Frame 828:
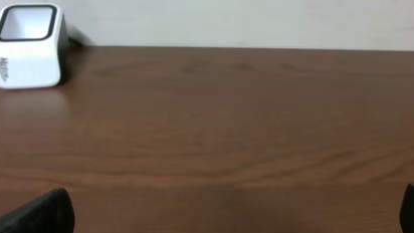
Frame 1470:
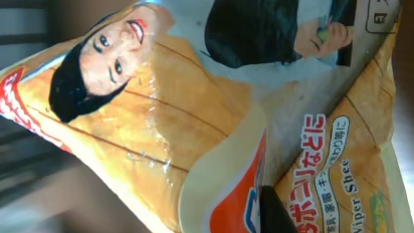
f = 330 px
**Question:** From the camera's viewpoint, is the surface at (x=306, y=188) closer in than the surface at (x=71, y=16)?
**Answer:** Yes.

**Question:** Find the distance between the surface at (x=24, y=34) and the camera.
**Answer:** Estimated at 345 millimetres.

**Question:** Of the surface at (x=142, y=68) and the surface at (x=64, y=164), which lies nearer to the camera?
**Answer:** The surface at (x=142, y=68) sits closer.

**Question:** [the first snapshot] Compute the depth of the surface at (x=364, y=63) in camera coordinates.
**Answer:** Roughly 559 millimetres from the viewpoint.

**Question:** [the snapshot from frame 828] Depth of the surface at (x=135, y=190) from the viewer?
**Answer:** Roughly 319 millimetres from the viewpoint.

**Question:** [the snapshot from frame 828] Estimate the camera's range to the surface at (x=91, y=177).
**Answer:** Roughly 333 millimetres.

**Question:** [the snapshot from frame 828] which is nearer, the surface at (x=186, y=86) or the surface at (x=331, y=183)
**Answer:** The surface at (x=331, y=183) is closest.

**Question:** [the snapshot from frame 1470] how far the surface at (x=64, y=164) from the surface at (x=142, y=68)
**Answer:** Approximately 405 millimetres.

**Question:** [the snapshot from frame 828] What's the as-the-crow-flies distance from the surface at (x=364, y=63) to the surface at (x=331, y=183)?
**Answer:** Somewhere around 324 millimetres.

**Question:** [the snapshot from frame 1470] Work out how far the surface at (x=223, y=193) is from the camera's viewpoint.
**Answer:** I'd estimate 71 millimetres.

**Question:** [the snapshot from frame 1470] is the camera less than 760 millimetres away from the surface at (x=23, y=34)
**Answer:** Yes.

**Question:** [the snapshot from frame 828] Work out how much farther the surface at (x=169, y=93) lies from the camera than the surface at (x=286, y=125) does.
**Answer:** The surface at (x=169, y=93) is farther by 61 millimetres.

